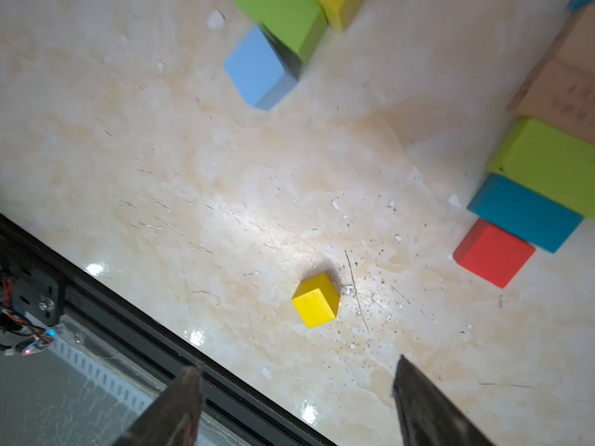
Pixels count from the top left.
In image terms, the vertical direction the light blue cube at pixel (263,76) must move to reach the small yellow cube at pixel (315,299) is down.
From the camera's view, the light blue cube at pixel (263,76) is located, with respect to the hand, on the left.
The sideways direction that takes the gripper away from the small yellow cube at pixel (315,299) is left.
